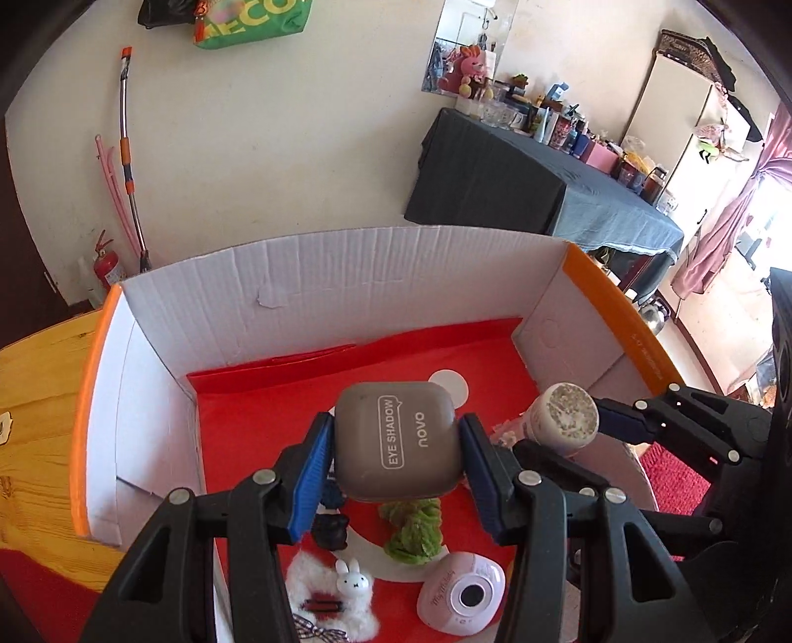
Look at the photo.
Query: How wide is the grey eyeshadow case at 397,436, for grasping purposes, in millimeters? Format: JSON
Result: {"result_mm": 46}
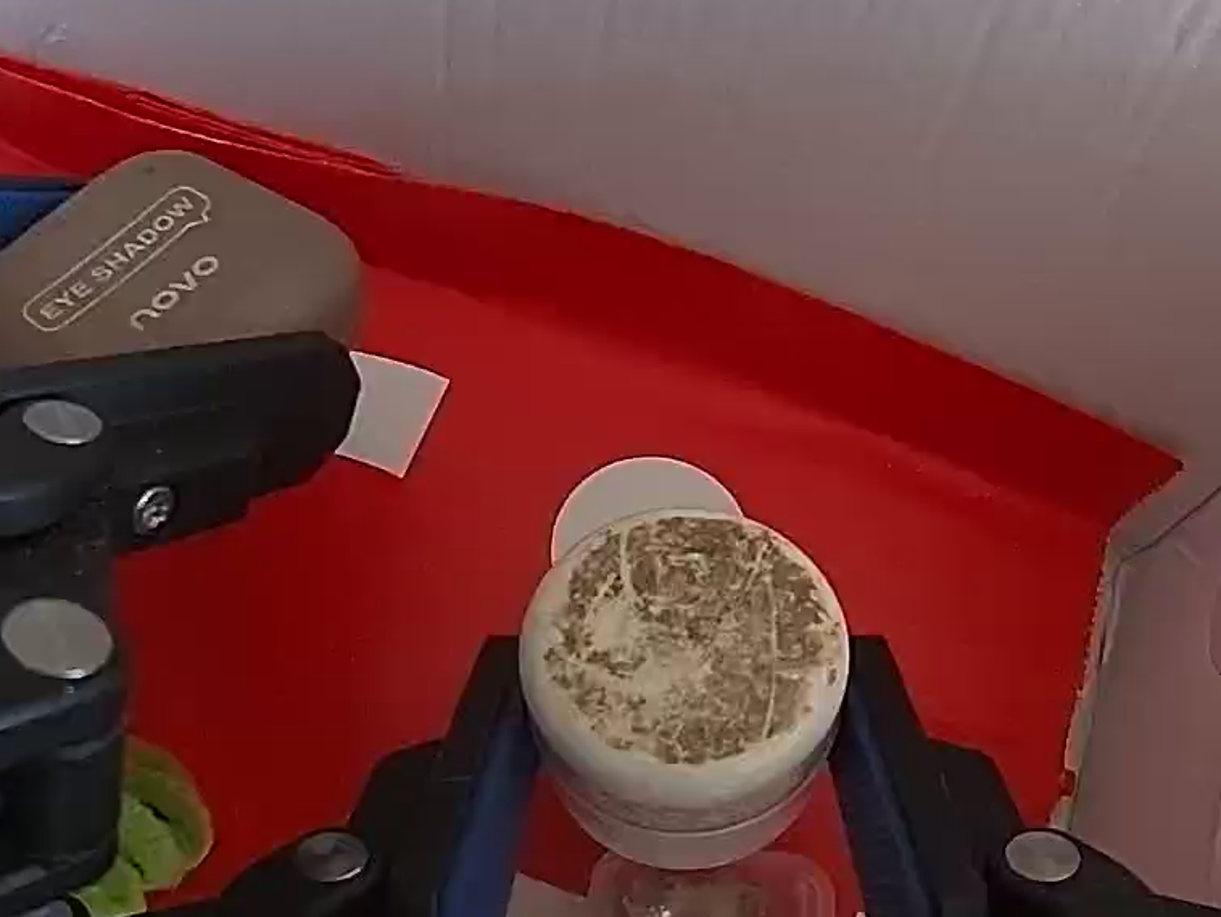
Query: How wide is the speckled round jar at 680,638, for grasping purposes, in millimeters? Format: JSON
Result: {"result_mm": 31}
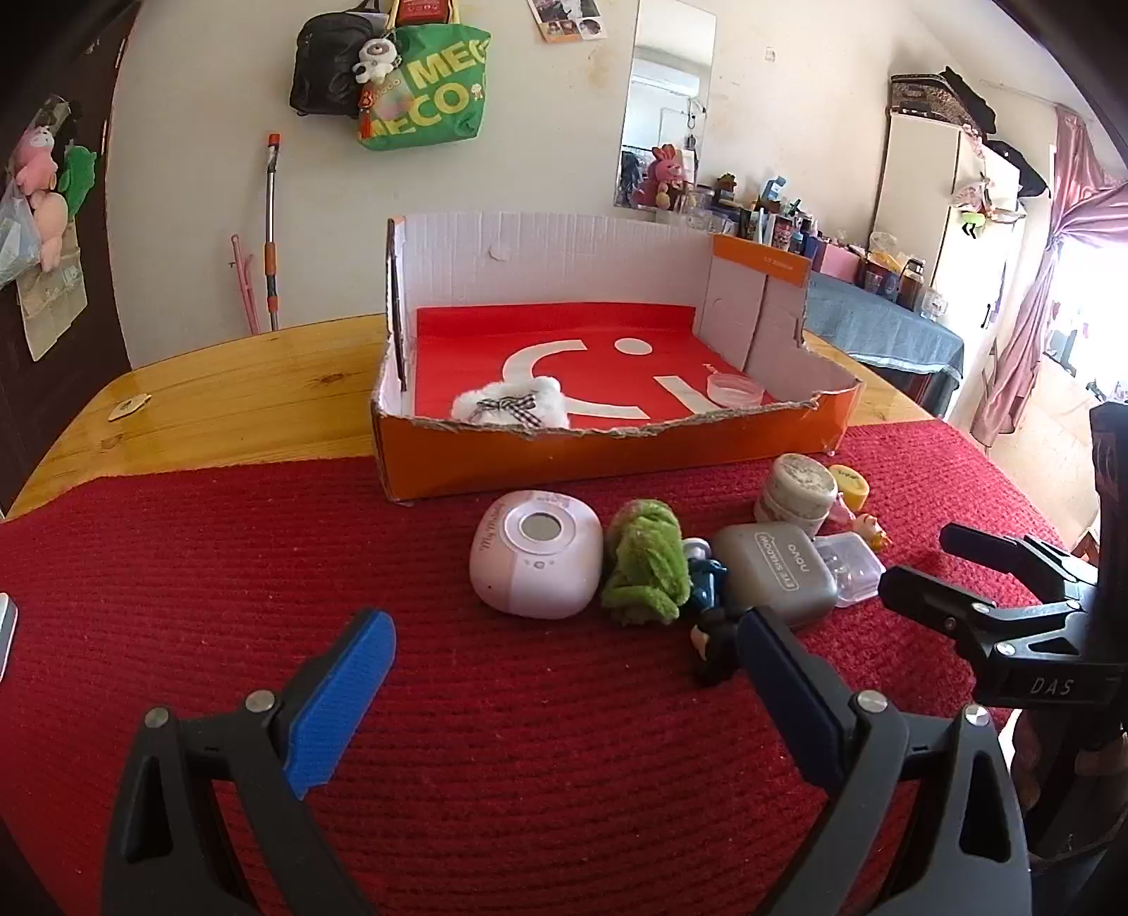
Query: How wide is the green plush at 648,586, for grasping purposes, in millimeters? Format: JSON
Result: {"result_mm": 24}
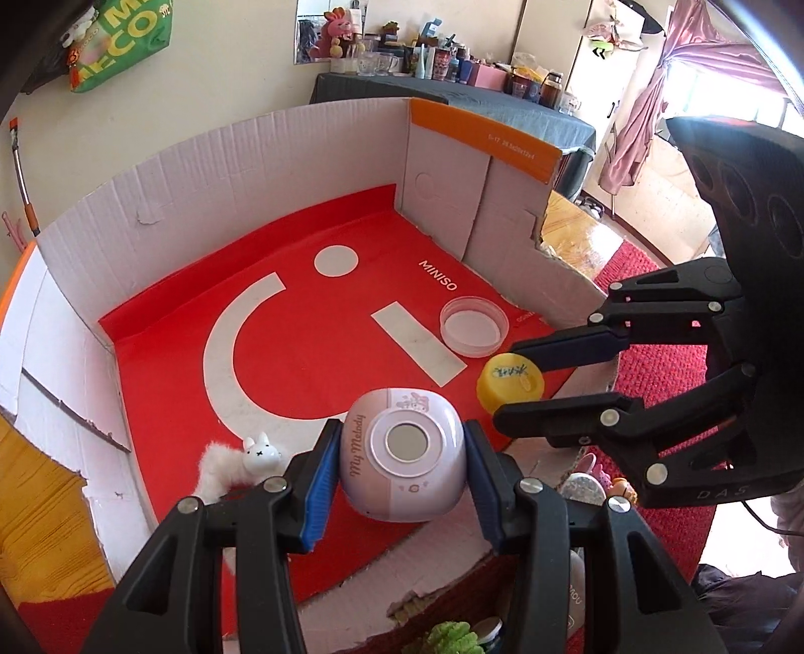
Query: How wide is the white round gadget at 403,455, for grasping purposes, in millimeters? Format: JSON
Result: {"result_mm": 42}
